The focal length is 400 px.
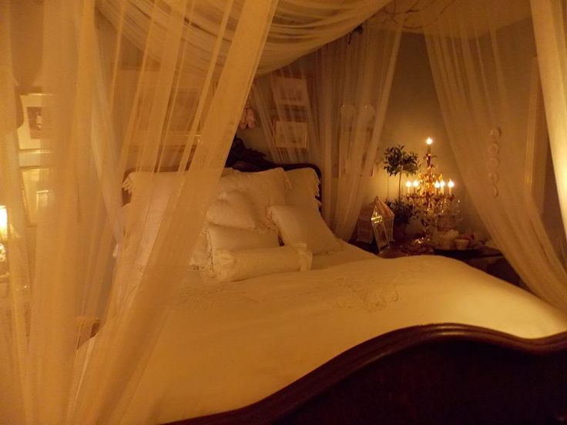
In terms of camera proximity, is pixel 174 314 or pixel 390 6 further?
pixel 390 6

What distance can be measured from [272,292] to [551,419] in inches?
47.0

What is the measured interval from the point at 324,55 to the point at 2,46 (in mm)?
2390

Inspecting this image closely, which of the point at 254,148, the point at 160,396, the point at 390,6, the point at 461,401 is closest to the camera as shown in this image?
the point at 160,396

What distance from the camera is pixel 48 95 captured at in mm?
869

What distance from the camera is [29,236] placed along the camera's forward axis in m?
0.89

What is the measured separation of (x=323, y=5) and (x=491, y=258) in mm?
2249

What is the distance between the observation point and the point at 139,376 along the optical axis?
3.03ft

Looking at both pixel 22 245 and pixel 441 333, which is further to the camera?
pixel 441 333

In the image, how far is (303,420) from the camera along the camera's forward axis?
1160mm

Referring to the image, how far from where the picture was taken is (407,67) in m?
3.58

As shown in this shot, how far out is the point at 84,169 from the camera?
0.89 m

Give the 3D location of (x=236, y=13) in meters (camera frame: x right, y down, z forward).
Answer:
(-0.13, -0.54, 1.08)

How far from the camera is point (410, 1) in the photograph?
2.26m

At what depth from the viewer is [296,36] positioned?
2.14 metres

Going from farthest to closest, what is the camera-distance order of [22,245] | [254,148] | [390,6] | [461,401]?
[254,148] > [390,6] > [461,401] > [22,245]

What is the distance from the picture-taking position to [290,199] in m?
2.91

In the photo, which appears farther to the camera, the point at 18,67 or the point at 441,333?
the point at 441,333

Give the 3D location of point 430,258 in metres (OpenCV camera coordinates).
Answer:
(0.82, 0.26, 2.22)

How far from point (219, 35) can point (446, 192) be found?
2.75m

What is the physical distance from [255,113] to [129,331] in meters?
2.37

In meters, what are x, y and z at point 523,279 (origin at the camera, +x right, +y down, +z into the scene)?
(1.07, 0.30, 1.76)

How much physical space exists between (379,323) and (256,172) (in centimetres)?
169
